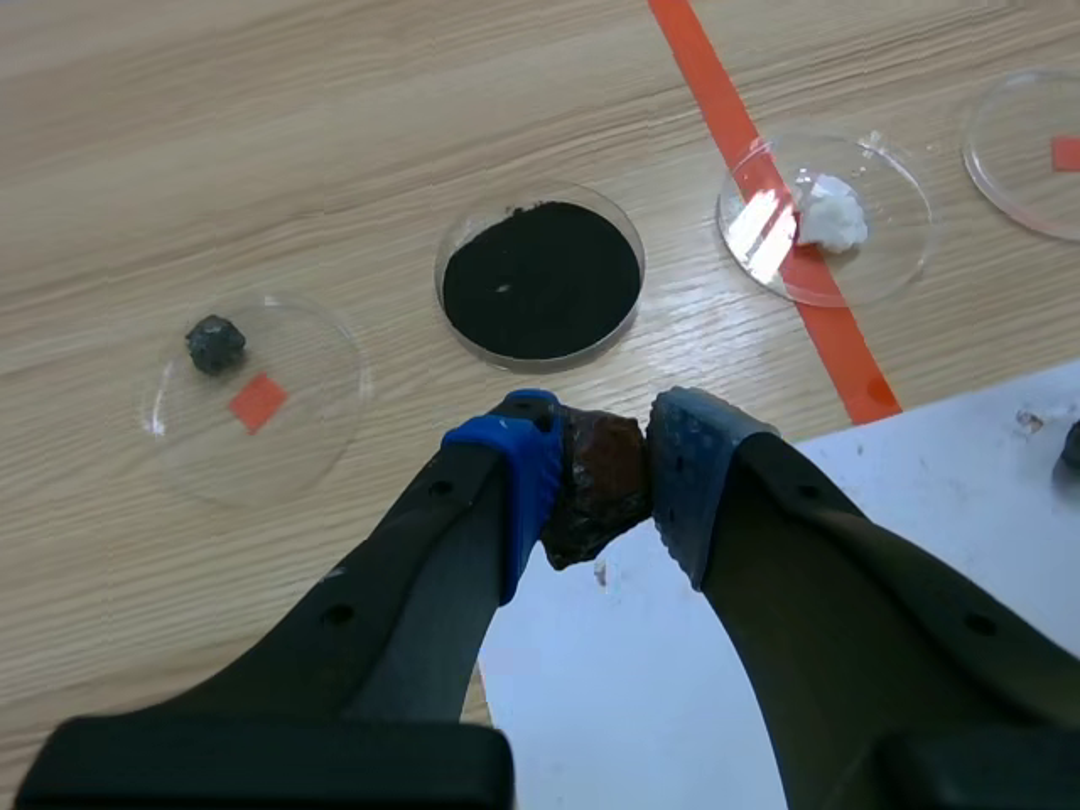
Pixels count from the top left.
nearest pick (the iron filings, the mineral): The mineral.
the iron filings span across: 8.3 centimeters.
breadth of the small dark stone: 2.2 centimeters.
